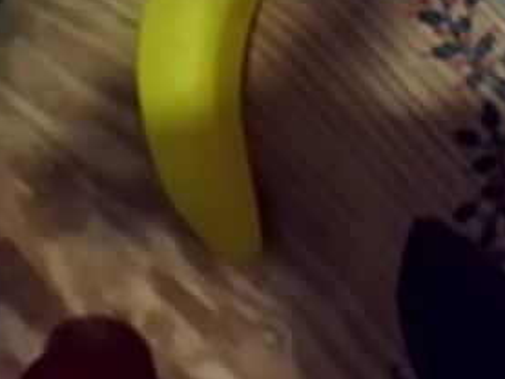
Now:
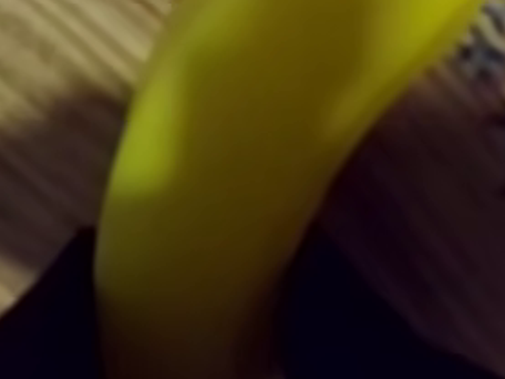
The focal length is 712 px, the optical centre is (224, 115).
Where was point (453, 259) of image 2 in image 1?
[352, 0]
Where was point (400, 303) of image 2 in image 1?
[327, 37]
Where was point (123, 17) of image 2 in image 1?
out of view
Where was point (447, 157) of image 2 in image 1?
out of view
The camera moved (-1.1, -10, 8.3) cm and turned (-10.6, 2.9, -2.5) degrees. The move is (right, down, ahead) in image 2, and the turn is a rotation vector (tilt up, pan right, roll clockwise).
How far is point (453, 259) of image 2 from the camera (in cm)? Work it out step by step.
In image 1: (352, 0)
Lens distortion: too large to triangulate
Depth by eye ≈ 12.5 cm
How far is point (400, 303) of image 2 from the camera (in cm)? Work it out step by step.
In image 1: (327, 37)
Lens distortion: too large to triangulate
Depth by eye ≈ 13.1 cm
